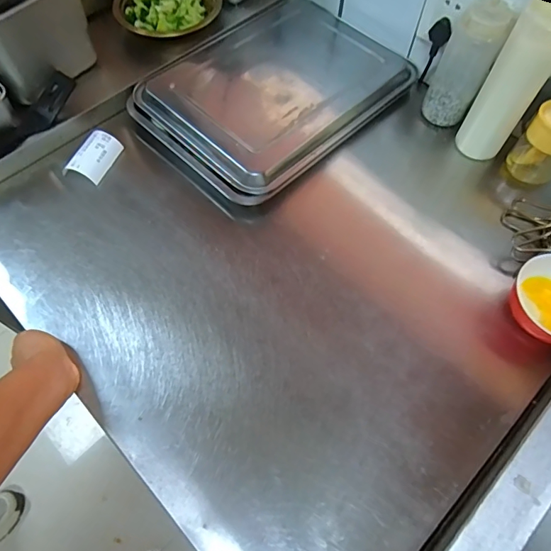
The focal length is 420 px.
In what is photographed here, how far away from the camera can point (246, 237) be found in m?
0.565

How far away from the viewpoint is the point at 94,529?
1034 millimetres

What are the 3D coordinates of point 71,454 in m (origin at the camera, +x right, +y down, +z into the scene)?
(-0.556, 0.486, 1.111)

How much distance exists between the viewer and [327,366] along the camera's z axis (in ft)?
1.571

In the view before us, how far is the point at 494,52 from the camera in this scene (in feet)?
1.840

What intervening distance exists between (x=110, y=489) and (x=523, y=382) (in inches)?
40.33

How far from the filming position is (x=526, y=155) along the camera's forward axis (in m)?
0.608

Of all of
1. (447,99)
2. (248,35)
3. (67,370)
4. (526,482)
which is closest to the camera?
(526,482)

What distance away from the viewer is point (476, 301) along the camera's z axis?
535 millimetres

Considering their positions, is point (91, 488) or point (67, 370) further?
point (91, 488)

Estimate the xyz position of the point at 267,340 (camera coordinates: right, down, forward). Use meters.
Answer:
(-0.009, 0.077, 0.492)

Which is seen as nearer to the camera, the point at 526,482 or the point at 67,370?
the point at 526,482

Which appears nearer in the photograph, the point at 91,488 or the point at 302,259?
the point at 302,259

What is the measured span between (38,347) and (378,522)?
40.7 centimetres

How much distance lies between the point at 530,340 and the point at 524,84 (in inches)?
12.46

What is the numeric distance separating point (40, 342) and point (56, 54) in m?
0.423

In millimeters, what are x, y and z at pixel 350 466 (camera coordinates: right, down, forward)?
(79, 200, 432)

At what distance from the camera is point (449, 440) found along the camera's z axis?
44.7 cm

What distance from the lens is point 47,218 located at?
57.3 centimetres

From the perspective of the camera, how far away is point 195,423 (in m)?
0.449

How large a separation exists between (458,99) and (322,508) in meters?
0.578

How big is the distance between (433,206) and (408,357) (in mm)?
368

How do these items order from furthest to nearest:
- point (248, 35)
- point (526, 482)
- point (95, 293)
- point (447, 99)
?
point (248, 35) → point (447, 99) → point (95, 293) → point (526, 482)
